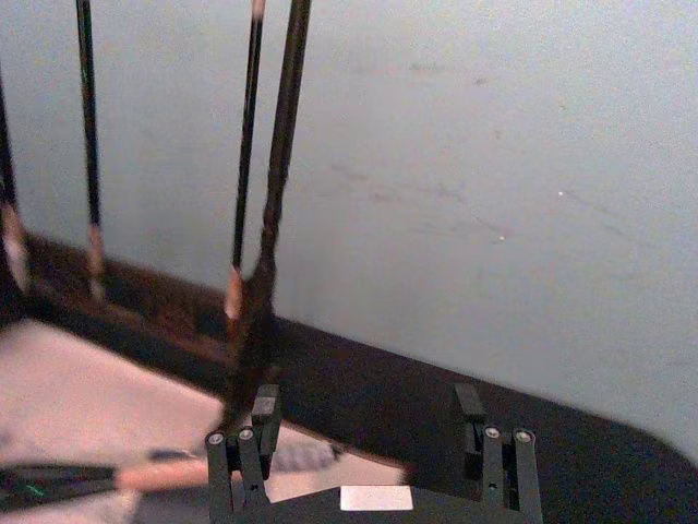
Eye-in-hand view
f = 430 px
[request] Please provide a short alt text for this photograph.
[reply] A black robotic gripper faces a scuffed wall, with slender upright rods to the left.
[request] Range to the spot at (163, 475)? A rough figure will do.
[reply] 24 cm.
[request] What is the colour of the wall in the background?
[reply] Pale bluish grey
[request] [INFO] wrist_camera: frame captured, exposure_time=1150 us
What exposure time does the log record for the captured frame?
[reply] 1150 us
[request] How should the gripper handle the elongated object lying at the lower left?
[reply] Grasp it gently around its middle.
